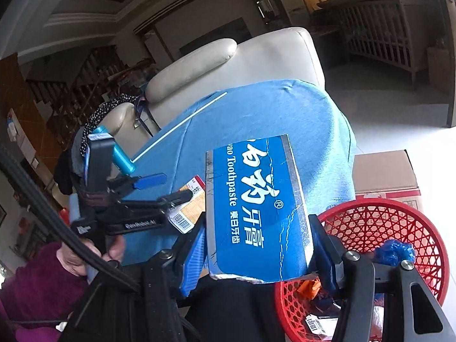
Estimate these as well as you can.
Width of the blue toothpaste box at (x=259, y=239) please. (Unit: centimeters) Don't use digits.
Five centimetres.
Which one's further back, the blue cloth at (x=265, y=109) or the thin white stick at (x=222, y=94)?
The thin white stick.
how far is it the blue cloth at (x=265, y=109) to the red basket at (x=363, y=223)
(Unit: centimeters) Don't use digits.
Forty centimetres.
